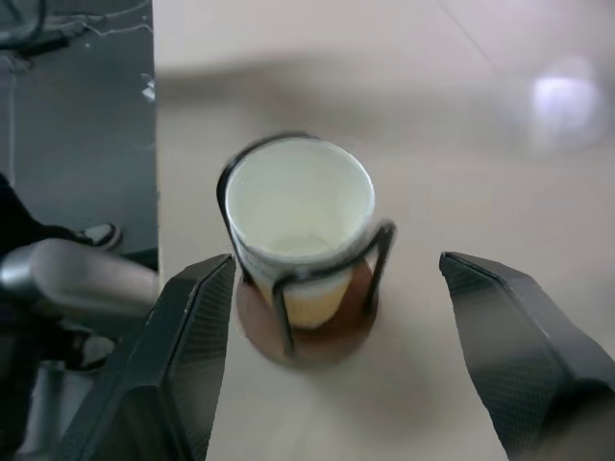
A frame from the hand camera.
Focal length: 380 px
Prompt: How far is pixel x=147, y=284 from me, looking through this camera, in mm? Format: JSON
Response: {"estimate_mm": 520}

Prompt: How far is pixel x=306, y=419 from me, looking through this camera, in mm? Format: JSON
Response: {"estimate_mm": 243}

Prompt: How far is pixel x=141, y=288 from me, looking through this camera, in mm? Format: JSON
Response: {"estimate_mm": 507}

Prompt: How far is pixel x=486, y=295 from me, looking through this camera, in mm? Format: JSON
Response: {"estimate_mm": 80}

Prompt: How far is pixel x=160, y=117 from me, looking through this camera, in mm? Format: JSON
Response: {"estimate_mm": 408}

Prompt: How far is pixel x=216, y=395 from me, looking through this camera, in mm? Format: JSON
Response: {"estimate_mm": 80}

